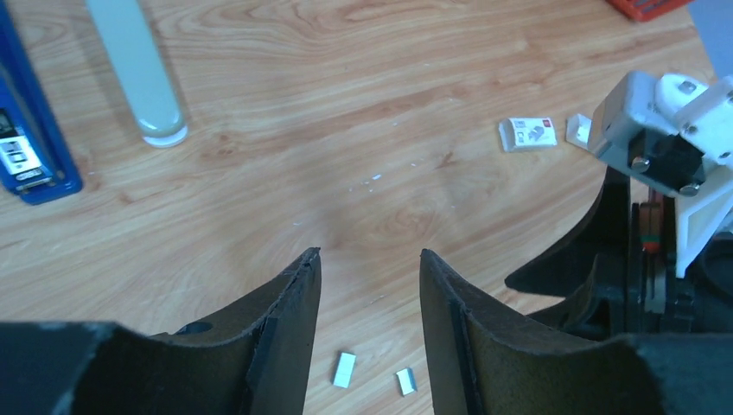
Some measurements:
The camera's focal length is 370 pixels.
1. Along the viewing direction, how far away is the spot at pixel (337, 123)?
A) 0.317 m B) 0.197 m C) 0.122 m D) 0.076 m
A
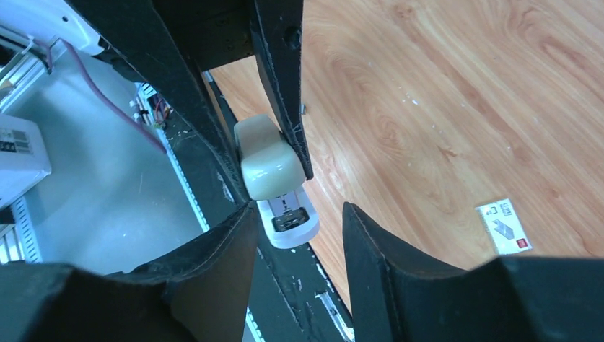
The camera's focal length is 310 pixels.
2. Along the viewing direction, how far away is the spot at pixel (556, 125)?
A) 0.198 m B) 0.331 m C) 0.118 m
B
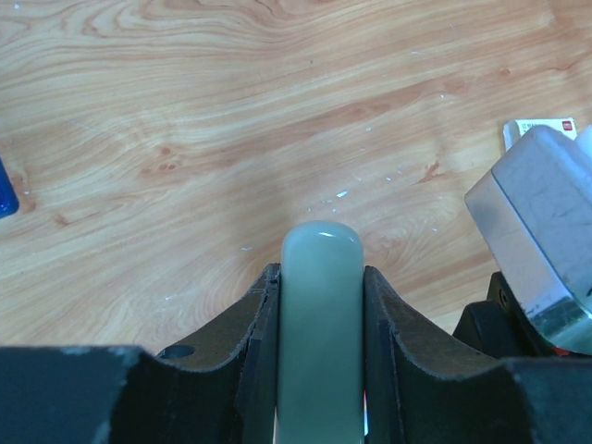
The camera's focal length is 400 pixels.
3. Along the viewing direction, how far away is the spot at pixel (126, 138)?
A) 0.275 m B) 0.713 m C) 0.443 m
A
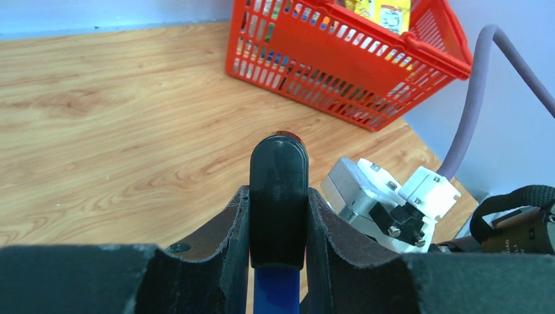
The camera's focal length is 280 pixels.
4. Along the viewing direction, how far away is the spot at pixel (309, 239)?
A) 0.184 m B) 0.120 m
B
